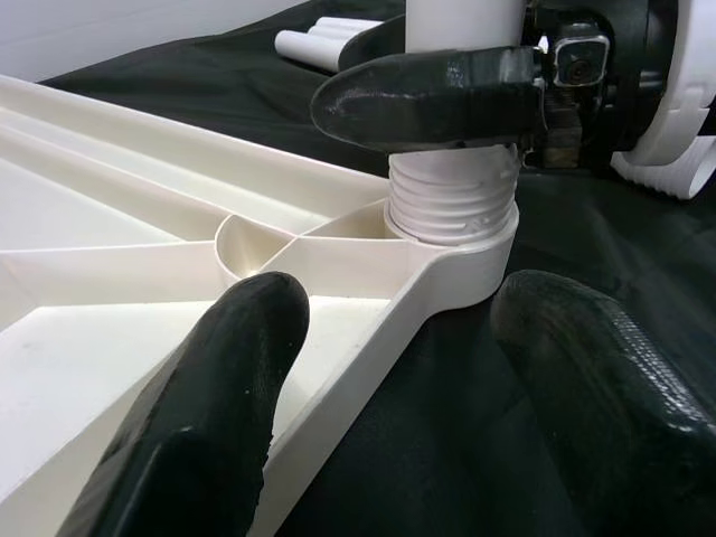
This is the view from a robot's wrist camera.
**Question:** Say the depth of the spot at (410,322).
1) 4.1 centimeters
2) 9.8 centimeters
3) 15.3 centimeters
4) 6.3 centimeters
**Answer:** 3)

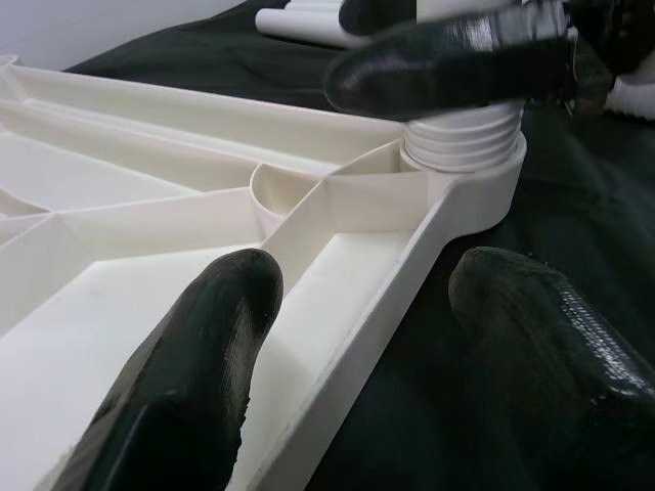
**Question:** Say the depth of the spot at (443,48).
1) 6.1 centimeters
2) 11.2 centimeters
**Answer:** 2)

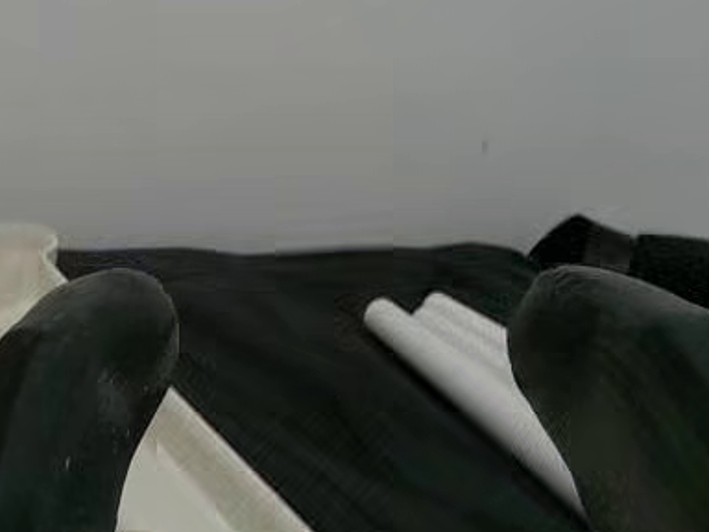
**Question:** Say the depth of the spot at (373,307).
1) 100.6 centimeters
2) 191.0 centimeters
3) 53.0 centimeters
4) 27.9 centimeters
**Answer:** 3)

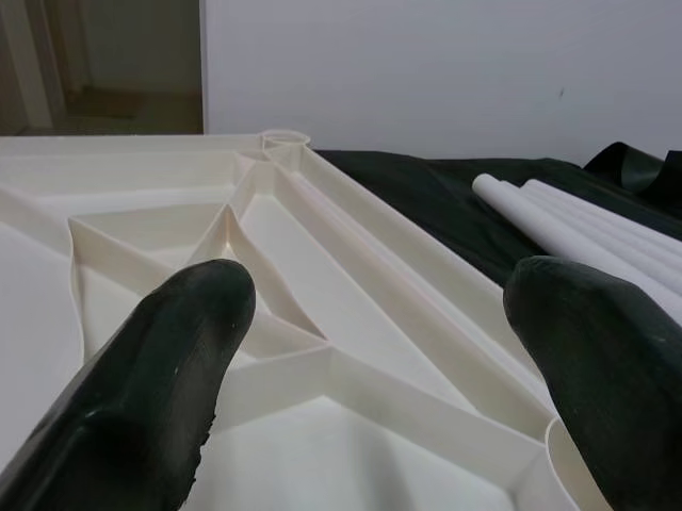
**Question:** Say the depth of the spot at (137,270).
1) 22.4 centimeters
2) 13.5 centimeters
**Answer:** 1)

